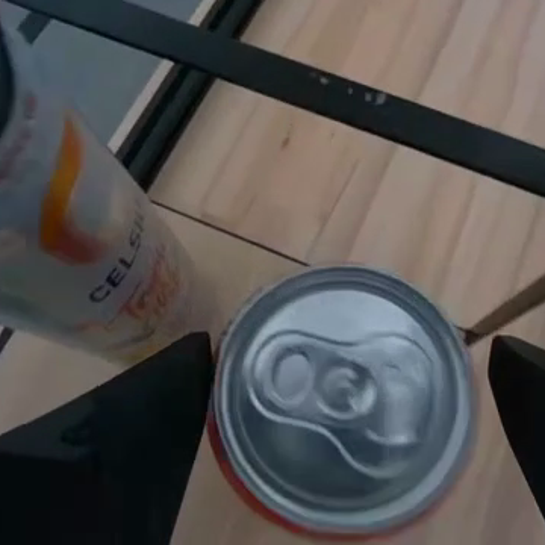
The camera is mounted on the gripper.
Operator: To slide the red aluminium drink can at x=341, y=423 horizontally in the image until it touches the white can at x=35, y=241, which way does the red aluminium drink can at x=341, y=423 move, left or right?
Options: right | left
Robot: left
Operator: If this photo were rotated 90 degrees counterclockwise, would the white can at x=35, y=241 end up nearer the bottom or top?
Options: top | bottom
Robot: bottom
